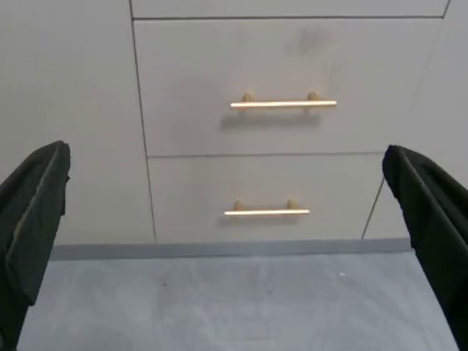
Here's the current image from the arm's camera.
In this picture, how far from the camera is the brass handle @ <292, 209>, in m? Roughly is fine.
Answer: about 0.80 m
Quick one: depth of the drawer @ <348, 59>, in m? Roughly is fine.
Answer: about 0.59 m
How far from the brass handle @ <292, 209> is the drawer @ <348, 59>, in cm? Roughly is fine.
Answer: about 31 cm
